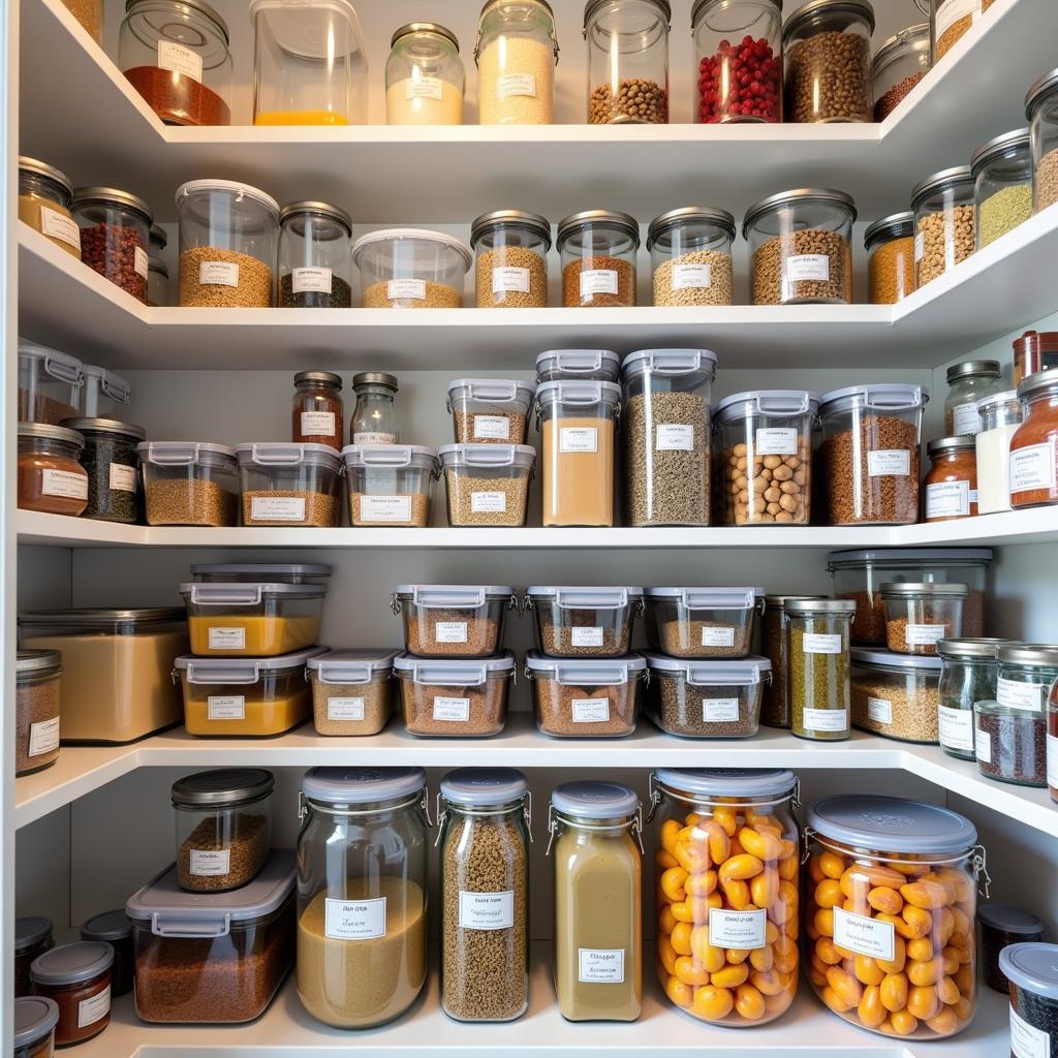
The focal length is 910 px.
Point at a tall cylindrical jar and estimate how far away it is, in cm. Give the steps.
Position in the image: (484, 893)
Edges: (484, 768), (486, 1020)
Apparent size = √((486 - 484)² + (1020 - 768)²) = 252 px
Actual size ≈ 26.6 cm
Distance = focal length · actual size / apparent size = 910 · 26.6 / 252 = 96.1 cm
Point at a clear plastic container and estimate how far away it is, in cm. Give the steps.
Position in the image: (667, 436)
Edges: (665, 525), (667, 349)
Apparent size = √((667 - 665)² + (525 - 349)²) = 176 px
Actual size ≈ 19.7 cm
Distance = focal length · actual size / apparent size = 910 · 19.7 / 176 = 101.9 cm
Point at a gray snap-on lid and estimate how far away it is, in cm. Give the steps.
Position in the image: (891, 826)
Edges: (808, 814), (975, 836)
Apparent size = √((975 - 808)² + (836 - 814)²) = 168 px
Actual size ≈ 17.9 cm
Distance = focal length · actual size / apparent size = 910 · 17.9 / 168 = 97.0 cm
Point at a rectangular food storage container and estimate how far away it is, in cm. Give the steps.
Position in the image: (212, 946)
Edges: (135, 994), (292, 898)
Apparent size = √((292 - 135)² + (994 - 898)²) = 184 px
Actual size ≈ 19.5 cm
Distance = focal length · actual size / apparent size = 910 · 19.5 / 184 = 96.4 cm
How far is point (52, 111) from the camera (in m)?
0.986
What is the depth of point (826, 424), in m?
1.060
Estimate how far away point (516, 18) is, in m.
1.057
